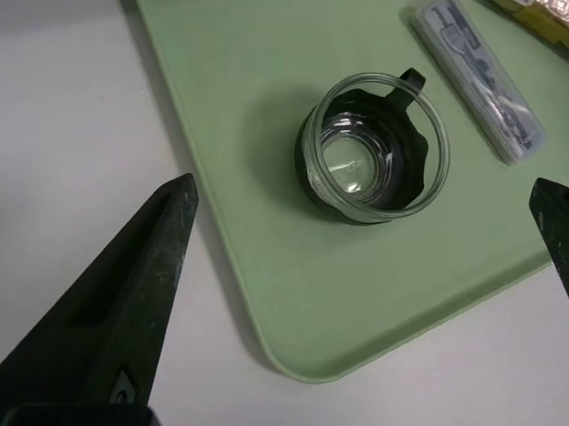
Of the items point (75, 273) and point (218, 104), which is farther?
point (218, 104)

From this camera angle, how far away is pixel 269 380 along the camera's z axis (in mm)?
240

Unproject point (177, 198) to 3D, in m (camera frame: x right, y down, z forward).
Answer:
(-0.026, -0.004, 0.112)

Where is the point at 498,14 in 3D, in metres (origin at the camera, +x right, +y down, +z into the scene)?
(0.160, -0.149, 0.319)

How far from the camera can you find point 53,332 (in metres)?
0.076

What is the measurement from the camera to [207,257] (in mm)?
241

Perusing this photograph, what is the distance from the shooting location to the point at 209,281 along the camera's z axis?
0.240 meters

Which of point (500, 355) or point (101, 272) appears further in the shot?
point (500, 355)

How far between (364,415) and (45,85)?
24.1 cm

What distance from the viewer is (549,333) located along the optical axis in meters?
0.290

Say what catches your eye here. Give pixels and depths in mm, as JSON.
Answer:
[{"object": "cup", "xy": [373, 152], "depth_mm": 267}]

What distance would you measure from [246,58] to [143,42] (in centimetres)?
5.6

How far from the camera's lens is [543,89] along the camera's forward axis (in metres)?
0.320

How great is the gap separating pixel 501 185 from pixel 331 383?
0.174 m

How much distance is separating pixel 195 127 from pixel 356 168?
0.312 feet

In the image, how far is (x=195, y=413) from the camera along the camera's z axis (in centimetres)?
22.8

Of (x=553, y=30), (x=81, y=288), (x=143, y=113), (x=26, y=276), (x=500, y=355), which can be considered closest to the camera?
(x=81, y=288)

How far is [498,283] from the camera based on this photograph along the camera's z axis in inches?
11.15
